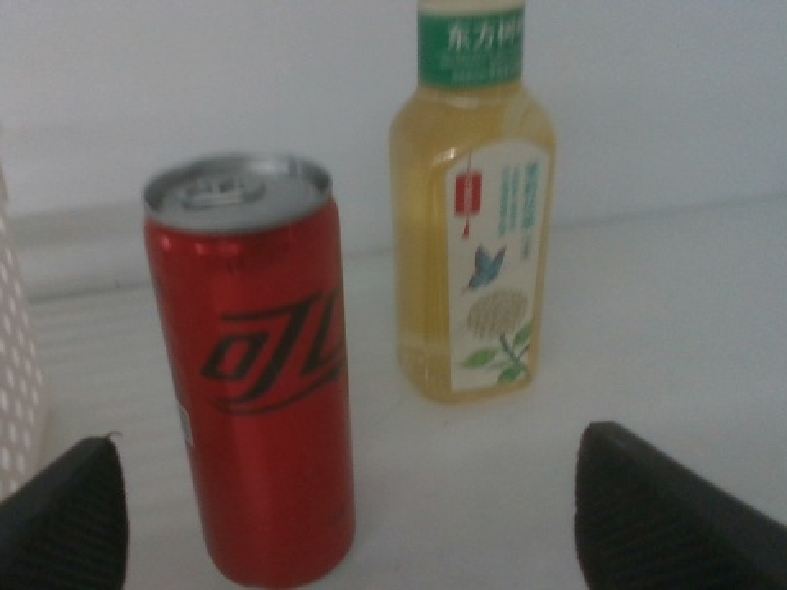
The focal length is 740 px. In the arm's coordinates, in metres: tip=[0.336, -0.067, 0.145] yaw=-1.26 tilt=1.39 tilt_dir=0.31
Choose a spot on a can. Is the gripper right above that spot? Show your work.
Can: pixel (253, 420)
Where the gripper would land: below the image
Gap right in the image ≈ -0.025 m
Gap up in the image ≈ 0.085 m
Image right, in the arm's axes = (cos(yaw), sin(yaw)) = (cos(-1.26), sin(-1.26)) = (0.306, -0.952)
Image up, in the arm's axes = (-sin(yaw), cos(yaw)) = (0.952, 0.306)
Move = gap right × image right + gap up × image up = -0.025 × (0.306, -0.952) + 0.085 × (0.952, 0.306) = (0.073, 0.050) m
Target = tip + move = (0.336, -0.067) + (0.073, 0.050) = (0.409, -0.017) m
Length of the move = √(0.073² + 0.050²) = 0.088 m
Lined up (within 0.02 m)? 0.088 ≥ 0.02, so no
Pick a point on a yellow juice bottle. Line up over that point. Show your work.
Yellow juice bottle: pixel (477, 222)
Where the gripper would land: below the image
Gap right in the image ≈ 0.061 m
Gap up in the image ≈ 0.189 m
Image right, in the arm's axes = (cos(yaw), sin(yaw)) = (cos(-1.26), sin(-1.26)) = (0.306, -0.952)
Image up, in the arm's axes = (-sin(yaw), cos(yaw)) = (0.952, 0.306)
Move = gap right × image right + gap up × image up = 0.061 × (0.306, -0.952) + 0.189 × (0.952, 0.306) = (0.199, 0.000) m
Target = tip + move = (0.336, -0.067) + (0.199, 0.000) = (0.535, -0.067) m
Length of the move = √(0.199² + 0.000²) = 0.199 m
Lined up before the move (within 0.02 m)? 0.199 ≥ 0.02, so no
